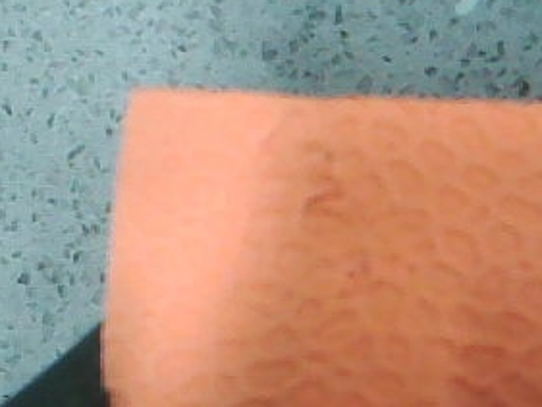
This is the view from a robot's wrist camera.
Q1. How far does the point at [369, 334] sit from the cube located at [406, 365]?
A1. roughly 0.2 inches

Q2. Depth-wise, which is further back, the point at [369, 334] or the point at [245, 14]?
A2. The point at [245, 14] lies farther out.

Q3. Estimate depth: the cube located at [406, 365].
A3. That's 3.5 inches.

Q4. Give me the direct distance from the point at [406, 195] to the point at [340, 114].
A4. Looks like 0.4 inches.

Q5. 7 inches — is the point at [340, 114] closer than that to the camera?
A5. yep

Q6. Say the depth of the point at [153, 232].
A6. That's 3.8 inches.

